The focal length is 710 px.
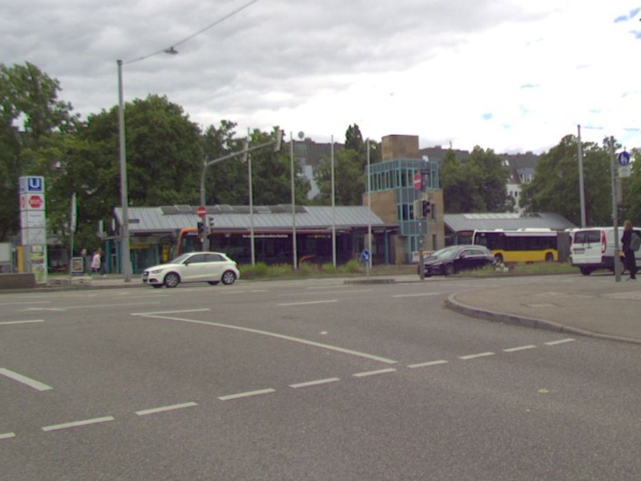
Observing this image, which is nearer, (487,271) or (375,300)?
(375,300)

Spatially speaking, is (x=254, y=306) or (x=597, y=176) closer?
(x=254, y=306)

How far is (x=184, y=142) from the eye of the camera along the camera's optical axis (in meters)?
69.7

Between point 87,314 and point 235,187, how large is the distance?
190 ft

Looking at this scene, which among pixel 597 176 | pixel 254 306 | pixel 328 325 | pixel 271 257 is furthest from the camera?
pixel 597 176

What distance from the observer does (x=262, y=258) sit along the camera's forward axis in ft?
152

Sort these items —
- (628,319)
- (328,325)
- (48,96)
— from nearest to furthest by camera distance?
1. (628,319)
2. (328,325)
3. (48,96)

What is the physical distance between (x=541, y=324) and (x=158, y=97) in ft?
212

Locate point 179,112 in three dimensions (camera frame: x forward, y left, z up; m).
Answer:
(71.09, 13.36, 11.99)

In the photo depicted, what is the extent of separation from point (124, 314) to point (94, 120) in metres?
64.2

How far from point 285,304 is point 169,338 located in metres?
5.05

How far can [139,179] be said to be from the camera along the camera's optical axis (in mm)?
66921

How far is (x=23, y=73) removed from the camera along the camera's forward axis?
2843 inches

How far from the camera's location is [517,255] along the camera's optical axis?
195 ft

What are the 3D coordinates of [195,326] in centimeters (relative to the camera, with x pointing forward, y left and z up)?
(1091, 180, -124)

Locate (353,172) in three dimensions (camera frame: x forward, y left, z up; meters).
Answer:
(80.04, -3.90, 7.36)

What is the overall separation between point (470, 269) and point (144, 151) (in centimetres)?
4511

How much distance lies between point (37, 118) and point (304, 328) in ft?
229

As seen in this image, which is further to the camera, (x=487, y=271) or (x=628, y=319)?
(x=487, y=271)

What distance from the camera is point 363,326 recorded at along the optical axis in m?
10.2

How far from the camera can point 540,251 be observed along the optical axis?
6057cm

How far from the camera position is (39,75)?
72470 millimetres

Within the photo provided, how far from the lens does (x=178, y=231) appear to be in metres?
44.1
